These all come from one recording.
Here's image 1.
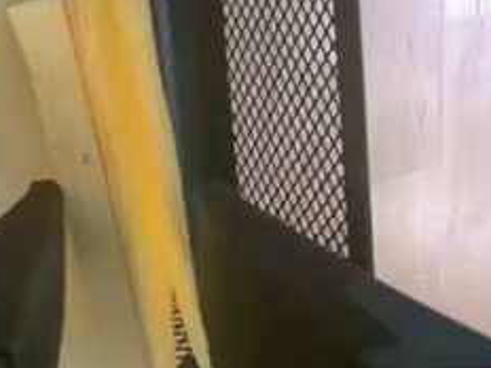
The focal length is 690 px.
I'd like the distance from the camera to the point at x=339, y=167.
0.175 m
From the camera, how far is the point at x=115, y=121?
0.100 m
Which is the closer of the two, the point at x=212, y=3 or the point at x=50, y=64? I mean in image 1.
the point at x=50, y=64
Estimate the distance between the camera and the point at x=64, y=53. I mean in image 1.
0.094 m
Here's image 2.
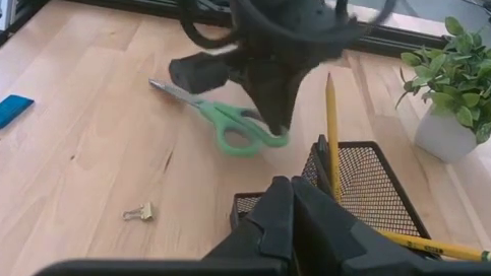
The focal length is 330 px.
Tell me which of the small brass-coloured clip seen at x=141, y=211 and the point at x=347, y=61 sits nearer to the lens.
the small brass-coloured clip seen at x=141, y=211
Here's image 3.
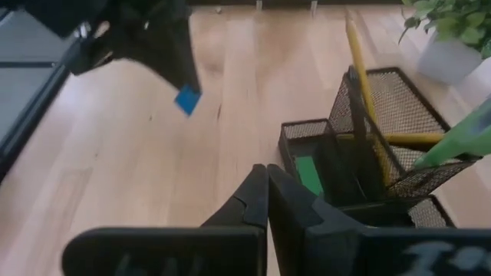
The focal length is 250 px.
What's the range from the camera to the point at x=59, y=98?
0.341 m
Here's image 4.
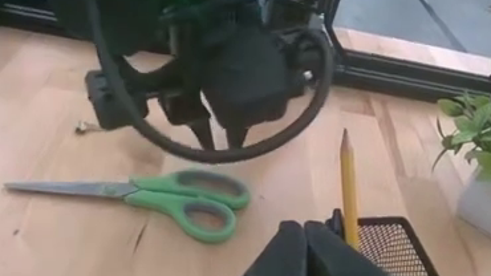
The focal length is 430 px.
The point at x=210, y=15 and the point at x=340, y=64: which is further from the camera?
the point at x=340, y=64
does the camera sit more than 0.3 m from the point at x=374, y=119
yes
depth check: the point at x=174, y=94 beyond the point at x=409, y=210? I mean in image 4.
no
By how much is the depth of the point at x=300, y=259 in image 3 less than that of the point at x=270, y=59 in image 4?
0.207 m
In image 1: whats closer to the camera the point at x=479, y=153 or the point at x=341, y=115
the point at x=341, y=115
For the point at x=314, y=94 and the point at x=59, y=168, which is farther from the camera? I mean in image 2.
the point at x=314, y=94
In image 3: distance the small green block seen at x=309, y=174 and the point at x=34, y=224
0.275 m
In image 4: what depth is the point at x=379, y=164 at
0.450 m
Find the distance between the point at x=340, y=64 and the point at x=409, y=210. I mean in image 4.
0.247 m
